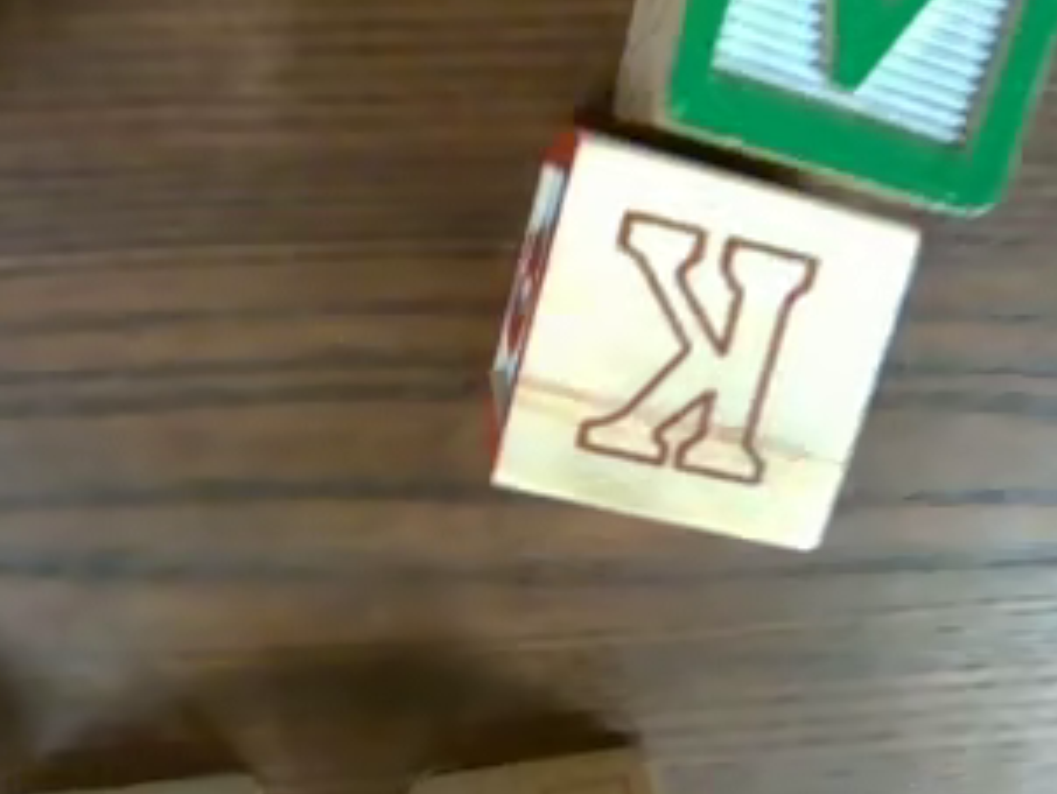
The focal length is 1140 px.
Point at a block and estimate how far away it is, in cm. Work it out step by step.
Location: (712, 288)
Edges: (643, 515), (740, 175)
Span in the image = √((740 - 643)² + (515 - 175)²) = 354 px
Physical span ≈ 3.0 cm
Depth = focal length · physical span / span in the image = 1140 · 3.0 / 354 = 9.7 cm
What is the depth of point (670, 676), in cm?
14.0
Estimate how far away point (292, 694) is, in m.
0.134
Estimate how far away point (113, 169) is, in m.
0.113
